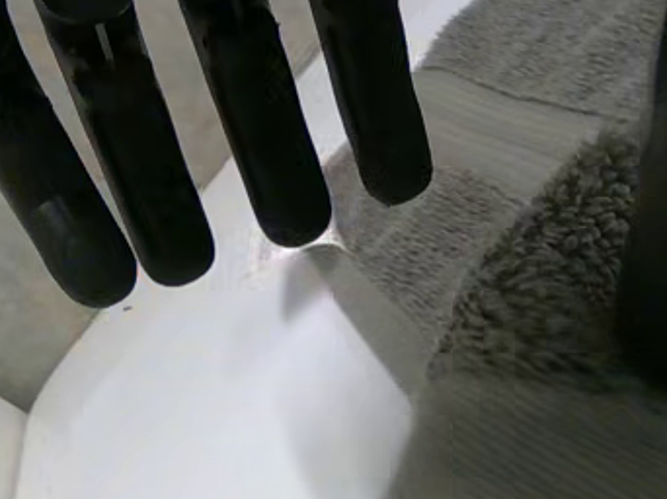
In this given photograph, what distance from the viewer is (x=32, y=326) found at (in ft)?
2.10

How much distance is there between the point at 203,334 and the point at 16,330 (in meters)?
0.29

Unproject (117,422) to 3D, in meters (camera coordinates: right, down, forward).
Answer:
(-0.126, 0.101, 0.438)

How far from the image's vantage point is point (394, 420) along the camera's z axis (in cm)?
23.9

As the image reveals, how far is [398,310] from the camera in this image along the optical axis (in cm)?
26.8

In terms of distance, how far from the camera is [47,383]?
0.64 m

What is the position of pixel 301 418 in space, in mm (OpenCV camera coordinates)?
(-12, 64, 283)

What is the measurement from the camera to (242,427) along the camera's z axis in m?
0.31

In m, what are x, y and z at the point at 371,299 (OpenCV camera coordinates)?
(0.014, 0.019, 0.290)

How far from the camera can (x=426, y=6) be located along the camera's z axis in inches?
19.99

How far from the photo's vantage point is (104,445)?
0.43 meters

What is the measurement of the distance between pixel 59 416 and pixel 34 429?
4.9cm

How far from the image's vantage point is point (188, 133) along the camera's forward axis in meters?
0.64

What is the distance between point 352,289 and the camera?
312mm
